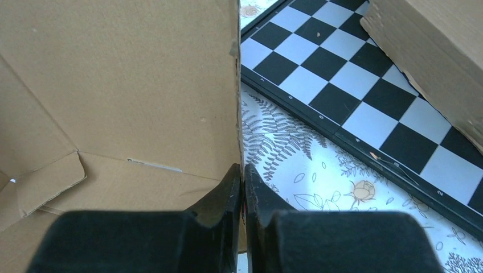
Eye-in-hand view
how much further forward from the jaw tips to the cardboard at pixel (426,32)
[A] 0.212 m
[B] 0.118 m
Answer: B
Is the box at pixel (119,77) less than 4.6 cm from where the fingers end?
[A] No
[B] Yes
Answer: A
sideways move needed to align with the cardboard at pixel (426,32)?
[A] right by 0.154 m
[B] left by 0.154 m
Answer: A
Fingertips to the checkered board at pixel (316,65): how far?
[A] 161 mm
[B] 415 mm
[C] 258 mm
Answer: A
